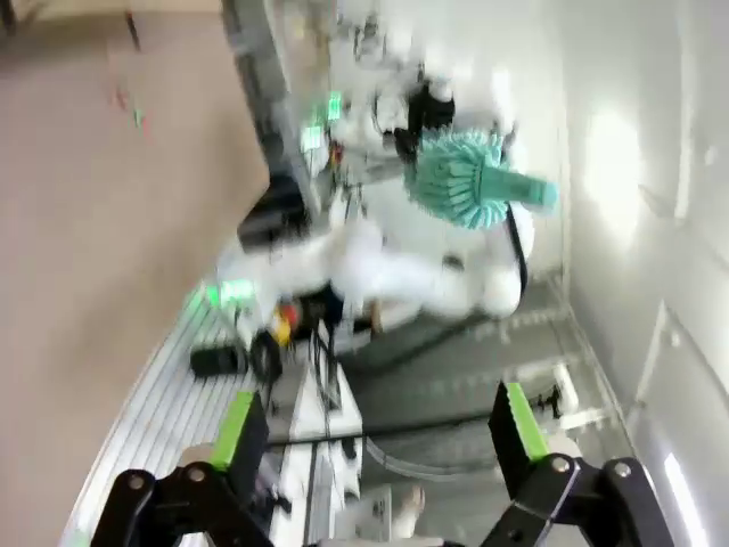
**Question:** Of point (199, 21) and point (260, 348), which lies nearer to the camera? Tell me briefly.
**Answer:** Comparing point (199, 21) with point (260, 348), the nearer to the camera is point (199, 21).

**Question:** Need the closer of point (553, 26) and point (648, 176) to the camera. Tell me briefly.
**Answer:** Weighing point (553, 26) against point (648, 176) for camera distance, the nearer is point (648, 176).

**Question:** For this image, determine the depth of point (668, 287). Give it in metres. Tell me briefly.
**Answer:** Relative to the camera, point (668, 287) sits at a depth of 2.01 m.

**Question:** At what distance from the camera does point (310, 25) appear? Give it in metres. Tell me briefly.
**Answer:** Point (310, 25) has a depth from the camera of 1.98 m.

